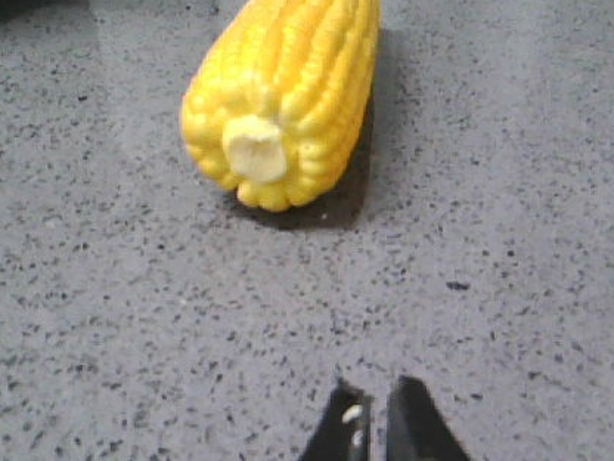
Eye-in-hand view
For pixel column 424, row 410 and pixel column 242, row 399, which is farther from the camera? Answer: pixel column 242, row 399
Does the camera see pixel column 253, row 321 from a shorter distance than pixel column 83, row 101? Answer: yep
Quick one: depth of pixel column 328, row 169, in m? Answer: 0.203
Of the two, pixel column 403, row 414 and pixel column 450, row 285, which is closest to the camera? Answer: pixel column 403, row 414
